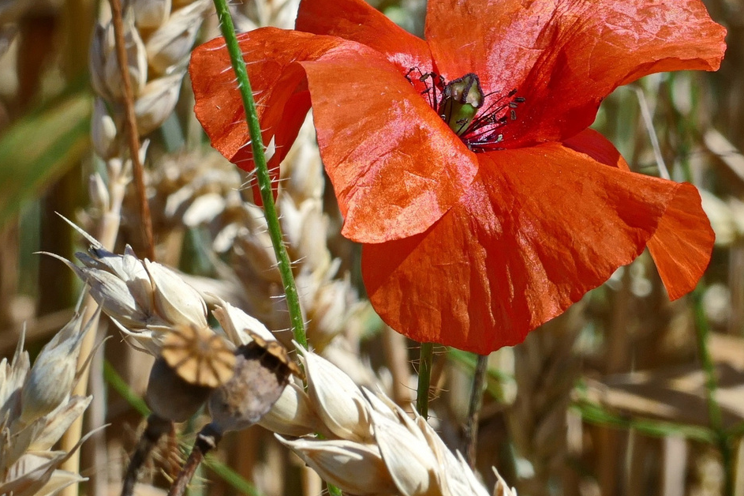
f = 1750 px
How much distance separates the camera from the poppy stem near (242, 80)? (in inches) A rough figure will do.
9 inches
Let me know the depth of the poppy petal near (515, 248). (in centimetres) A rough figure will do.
24 centimetres
